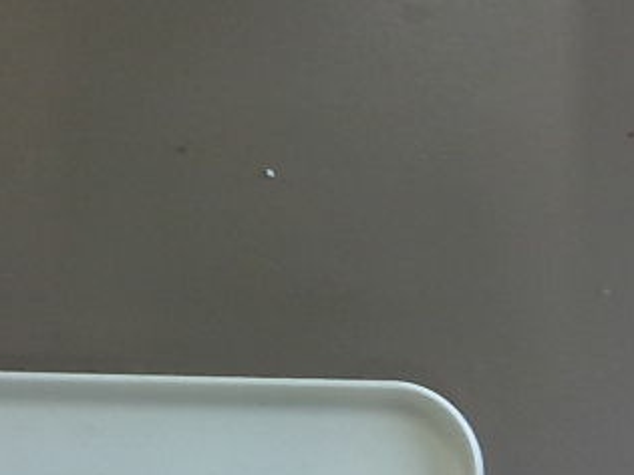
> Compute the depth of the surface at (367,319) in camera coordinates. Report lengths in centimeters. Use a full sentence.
The camera is separated from the surface at (367,319) by 37.3cm.
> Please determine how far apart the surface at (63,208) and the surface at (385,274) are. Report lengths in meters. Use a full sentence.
The real-world distance between the surface at (63,208) and the surface at (385,274) is approximately 0.134m.
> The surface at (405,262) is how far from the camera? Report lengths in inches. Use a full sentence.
The surface at (405,262) sits 14.8in from the camera.
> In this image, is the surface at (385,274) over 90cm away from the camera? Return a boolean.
False
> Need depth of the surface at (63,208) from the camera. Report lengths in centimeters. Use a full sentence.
In this image, the depth of the surface at (63,208) is roughly 38.2cm.
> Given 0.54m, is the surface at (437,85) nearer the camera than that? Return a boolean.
True
